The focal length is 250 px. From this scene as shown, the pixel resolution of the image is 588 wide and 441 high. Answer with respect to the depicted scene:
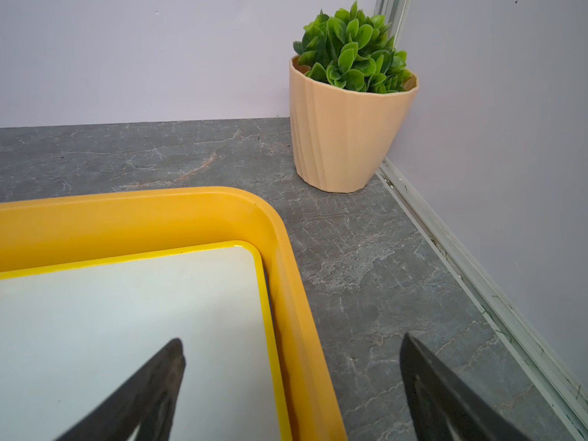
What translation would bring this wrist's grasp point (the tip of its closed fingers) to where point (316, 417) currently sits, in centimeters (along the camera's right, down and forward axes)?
(1.0, 3.1, 1.3)

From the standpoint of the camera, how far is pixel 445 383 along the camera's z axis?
0.07 m

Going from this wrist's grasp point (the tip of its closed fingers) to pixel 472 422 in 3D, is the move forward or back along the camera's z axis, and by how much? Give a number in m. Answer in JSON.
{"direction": "back", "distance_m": 0.032}

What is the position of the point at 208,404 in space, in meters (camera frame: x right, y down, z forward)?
(-0.047, 0.093, 0.136)

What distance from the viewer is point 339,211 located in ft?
0.96

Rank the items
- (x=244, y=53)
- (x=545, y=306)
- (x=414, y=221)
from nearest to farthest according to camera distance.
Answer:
(x=545, y=306)
(x=414, y=221)
(x=244, y=53)

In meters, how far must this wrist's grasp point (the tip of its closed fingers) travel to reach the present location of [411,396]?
0.04

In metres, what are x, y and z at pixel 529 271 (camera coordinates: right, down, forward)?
(0.236, 0.048, 0.253)

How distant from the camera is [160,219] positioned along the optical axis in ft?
0.62

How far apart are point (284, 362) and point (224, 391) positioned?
3.6 cm

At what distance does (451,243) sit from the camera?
286mm

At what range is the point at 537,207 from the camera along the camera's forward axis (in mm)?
245

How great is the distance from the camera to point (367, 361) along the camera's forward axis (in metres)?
0.19

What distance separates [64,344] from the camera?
143 millimetres

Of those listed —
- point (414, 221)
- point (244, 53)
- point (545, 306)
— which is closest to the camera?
point (545, 306)

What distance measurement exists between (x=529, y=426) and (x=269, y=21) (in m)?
0.47

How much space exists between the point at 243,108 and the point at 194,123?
8.5 cm

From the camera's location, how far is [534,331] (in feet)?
0.73

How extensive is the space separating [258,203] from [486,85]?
0.28 m

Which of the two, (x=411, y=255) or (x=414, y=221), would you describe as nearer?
(x=411, y=255)

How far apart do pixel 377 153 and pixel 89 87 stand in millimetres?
403

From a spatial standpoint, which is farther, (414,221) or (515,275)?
(414,221)

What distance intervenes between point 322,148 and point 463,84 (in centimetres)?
18.9

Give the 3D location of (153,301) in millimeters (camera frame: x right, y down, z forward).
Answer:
(-94, 50, 165)

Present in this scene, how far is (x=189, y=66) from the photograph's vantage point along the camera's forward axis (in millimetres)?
356

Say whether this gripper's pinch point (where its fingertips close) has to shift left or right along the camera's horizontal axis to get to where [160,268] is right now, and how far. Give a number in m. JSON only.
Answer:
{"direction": "left", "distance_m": 0.097}

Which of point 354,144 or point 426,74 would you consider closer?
point 354,144
